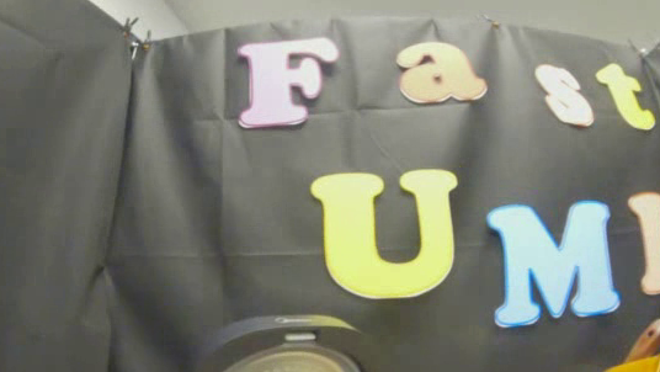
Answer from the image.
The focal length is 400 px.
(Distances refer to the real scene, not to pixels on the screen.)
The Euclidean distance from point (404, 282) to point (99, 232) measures 801 millimetres.
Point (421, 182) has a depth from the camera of 970 millimetres.
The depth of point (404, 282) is 864 millimetres.
